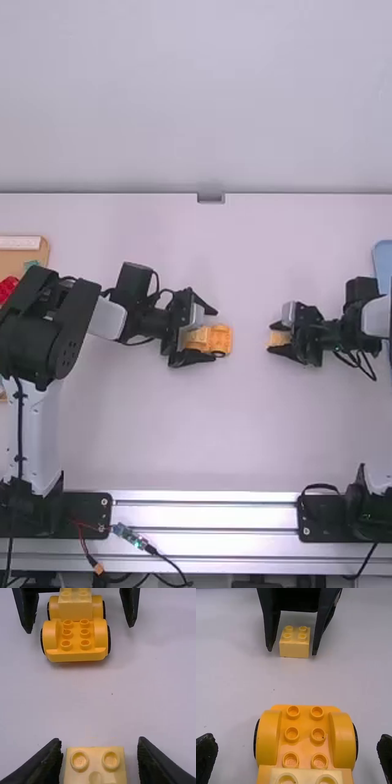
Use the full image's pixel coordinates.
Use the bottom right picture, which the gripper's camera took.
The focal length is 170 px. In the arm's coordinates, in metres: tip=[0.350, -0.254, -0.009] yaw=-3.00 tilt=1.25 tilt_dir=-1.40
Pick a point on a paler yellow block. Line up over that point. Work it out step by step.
Paler yellow block: at (306, 776)
Where the gripper would land: (296, 746)
Gap right in the picture ≈ 0.005 m
Gap up in the picture ≈ -0.021 m
Picture right, in the arm's axes = (cos(yaw), sin(yaw)) = (cos(-3.00), sin(-3.00)) = (-0.990, -0.141)
Picture up, in the arm's axes = (-sin(yaw), cos(yaw)) = (0.141, -0.990)
Move = gap right · picture right + gap up · picture up = 0.005 · (-0.990, -0.141) + (-0.021) · (0.141, -0.990) = (-0.008, 0.020) m
Goal = tip + move = (0.350, -0.254) + (-0.008, 0.020) = (0.342, -0.234) m
Distance to move = √((-0.008)² + 0.020²) = 0.022 m
Lined up already (within 0.02 m)? 0.022 ≥ 0.02, so no
